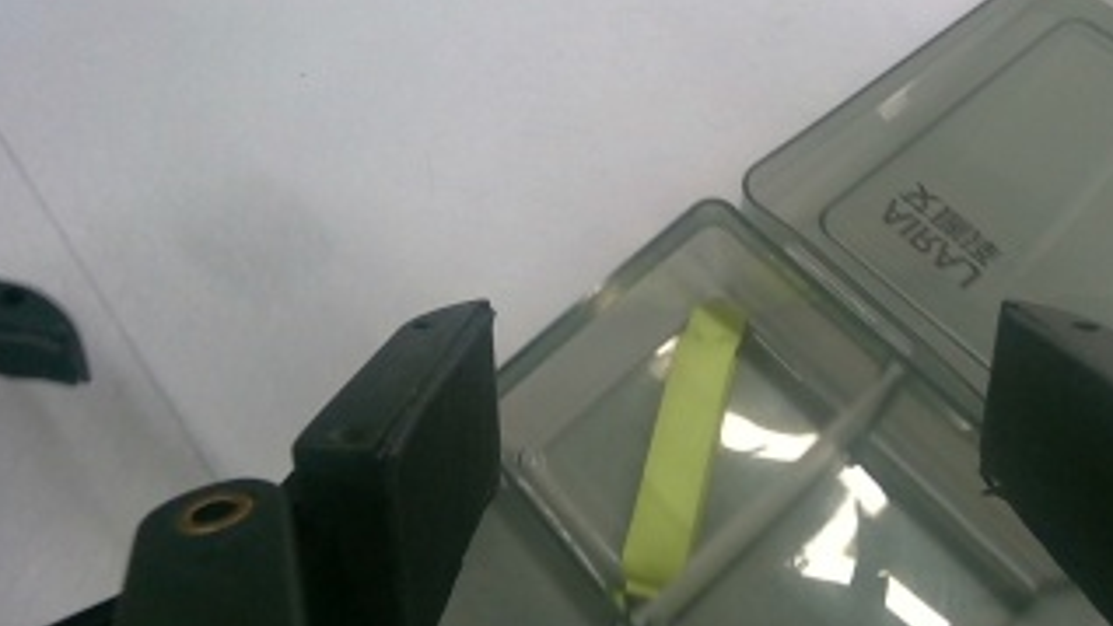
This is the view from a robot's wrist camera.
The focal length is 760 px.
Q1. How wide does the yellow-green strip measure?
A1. 1.4 cm

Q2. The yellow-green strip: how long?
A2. 6.8 cm

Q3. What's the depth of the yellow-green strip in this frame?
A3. 16.0 cm

